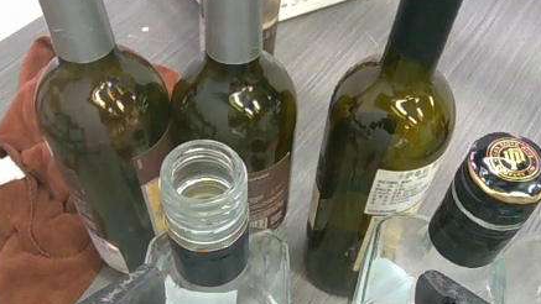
If this photo were mirrored side-to-side, on which side of centre would the dark bottle located at 102,98 be: left or right?
=> Right
If the wine bottle located at 390,122 slid steadily rightward across the picture while the dark bottle located at 102,98 stayed put, would their side-to-side gap shrink at first?
=> No
